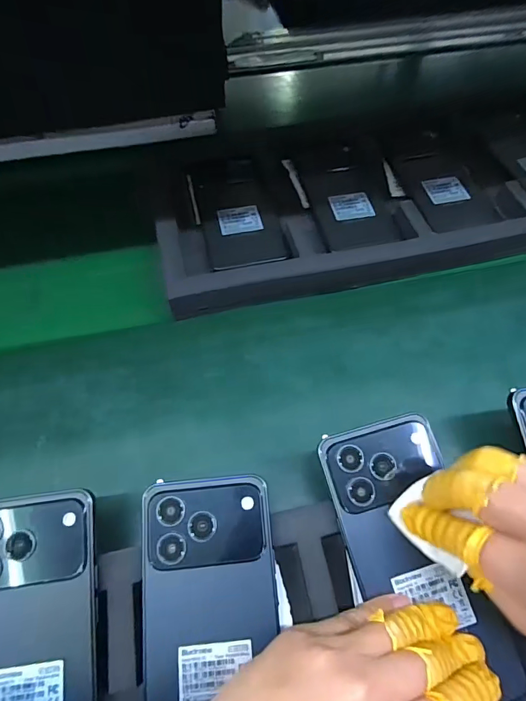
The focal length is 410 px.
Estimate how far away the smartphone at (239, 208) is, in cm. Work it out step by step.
Edge pixels: (222, 161), (253, 265)
Real size across the line of sight ≈ 11.1 cm
Size in the image = √((253 - 222)² + (265 - 161)²) = 109 px
Depth = focal length · real size / size in the image = 410 · 11.1 / 109 = 41.8 cm
